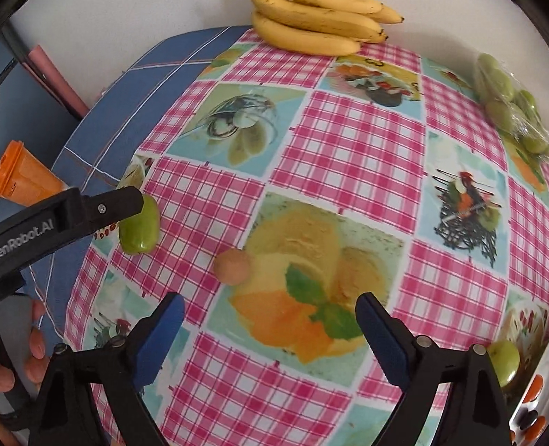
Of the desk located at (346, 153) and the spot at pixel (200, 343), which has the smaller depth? the spot at pixel (200, 343)
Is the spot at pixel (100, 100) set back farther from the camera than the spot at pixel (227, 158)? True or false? true
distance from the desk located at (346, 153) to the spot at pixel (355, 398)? approx. 7.8 in
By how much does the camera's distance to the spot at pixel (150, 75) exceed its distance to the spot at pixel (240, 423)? approx. 7.3 in
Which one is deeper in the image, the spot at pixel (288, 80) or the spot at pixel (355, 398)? the spot at pixel (288, 80)
